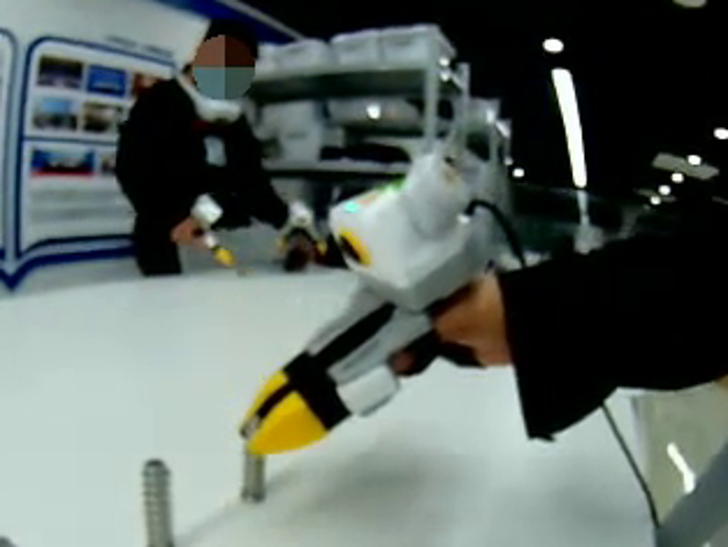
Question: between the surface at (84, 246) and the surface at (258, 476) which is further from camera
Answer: surface at (84, 246)

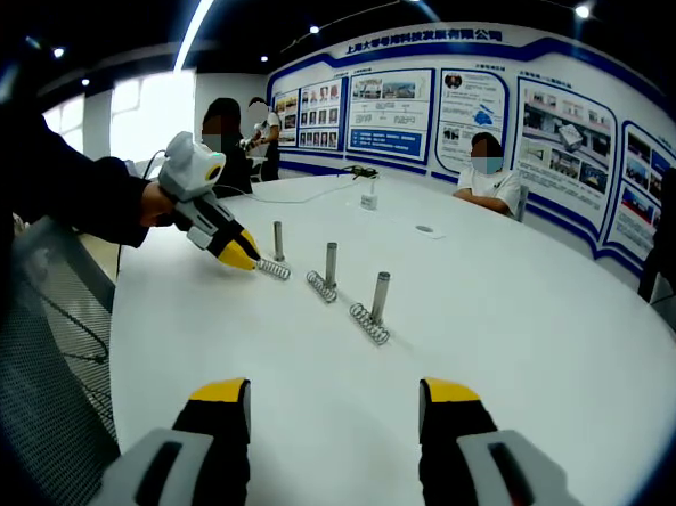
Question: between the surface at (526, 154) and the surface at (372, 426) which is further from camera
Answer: surface at (526, 154)

